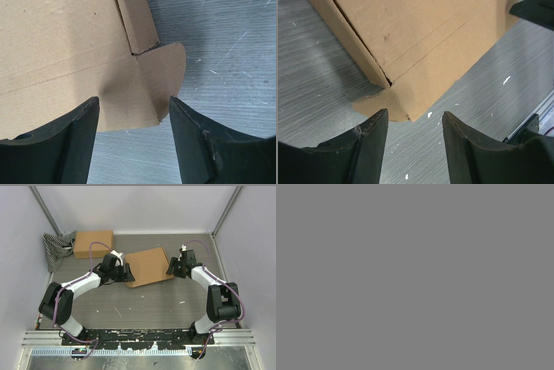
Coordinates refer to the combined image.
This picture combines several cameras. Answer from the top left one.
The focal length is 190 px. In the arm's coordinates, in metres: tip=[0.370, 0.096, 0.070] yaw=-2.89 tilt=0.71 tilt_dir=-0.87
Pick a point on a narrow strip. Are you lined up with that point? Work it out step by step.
Narrow strip: pixel (135, 13)
Spot straight below the gripper: (132, 99)
Error right in the image ≈ -0.001 m
Error up in the image ≈ 0.066 m
Image right, in the arm's axes = (cos(yaw), sin(yaw)) = (cos(-2.89), sin(-2.89)) = (-0.969, -0.249)
Image up, in the arm's axes = (-sin(yaw), cos(yaw)) = (0.249, -0.969)
Move = error right × image right + error up × image up = -0.001 × (-0.969, -0.249) + 0.066 × (0.249, -0.969) = (0.017, -0.064) m
Target = tip + move = (0.370, 0.096) + (0.017, -0.064) = (0.387, 0.032) m
Distance to move = √(0.017² + (-0.064)²) = 0.066 m
Lined up (within 0.02 m)? 0.066 ≥ 0.02, so no
